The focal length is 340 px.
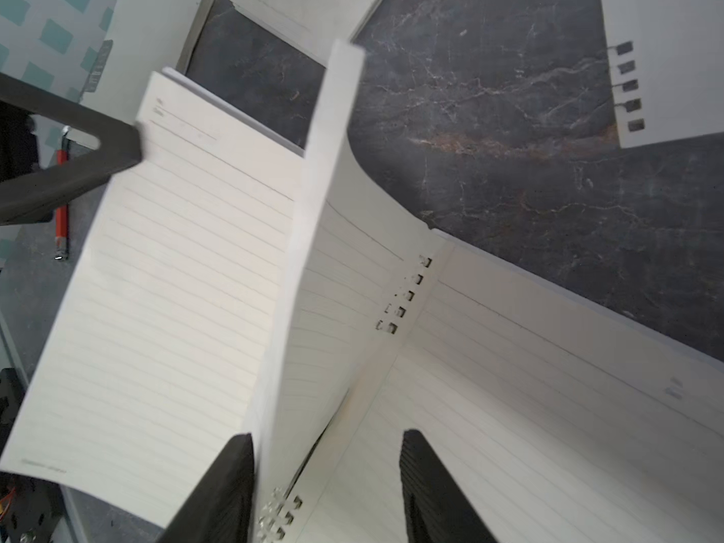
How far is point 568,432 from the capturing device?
0.157 metres

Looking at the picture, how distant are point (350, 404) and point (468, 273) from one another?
9.4 cm

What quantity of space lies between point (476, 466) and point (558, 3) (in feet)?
0.756

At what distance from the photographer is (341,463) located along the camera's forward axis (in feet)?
0.627

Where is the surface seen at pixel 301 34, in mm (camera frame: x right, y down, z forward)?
(-50, -177, 269)

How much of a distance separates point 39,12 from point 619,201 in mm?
656

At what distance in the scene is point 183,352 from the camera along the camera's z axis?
174 millimetres

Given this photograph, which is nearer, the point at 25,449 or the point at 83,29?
the point at 25,449

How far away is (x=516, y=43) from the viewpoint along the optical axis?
0.665 ft

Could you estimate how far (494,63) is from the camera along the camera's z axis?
20.6 centimetres

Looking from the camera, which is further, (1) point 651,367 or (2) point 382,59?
(2) point 382,59

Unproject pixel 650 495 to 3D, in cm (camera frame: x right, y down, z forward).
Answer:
(10.9, 8.0, 14.4)

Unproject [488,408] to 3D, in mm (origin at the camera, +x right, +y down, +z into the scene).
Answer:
(59, 61, 170)

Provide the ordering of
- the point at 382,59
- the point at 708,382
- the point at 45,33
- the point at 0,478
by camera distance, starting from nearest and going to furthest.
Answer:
the point at 708,382 → the point at 382,59 → the point at 0,478 → the point at 45,33

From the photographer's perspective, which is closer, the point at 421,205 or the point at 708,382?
the point at 708,382

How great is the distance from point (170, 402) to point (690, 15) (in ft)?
1.016

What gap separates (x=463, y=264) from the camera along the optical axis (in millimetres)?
189

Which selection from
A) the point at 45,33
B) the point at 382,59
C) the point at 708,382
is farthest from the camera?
the point at 45,33

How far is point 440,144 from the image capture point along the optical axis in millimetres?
209

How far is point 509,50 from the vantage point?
0.667ft

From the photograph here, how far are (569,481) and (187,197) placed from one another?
0.208m

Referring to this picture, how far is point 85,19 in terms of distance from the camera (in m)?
0.442

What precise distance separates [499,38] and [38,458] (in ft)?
1.122
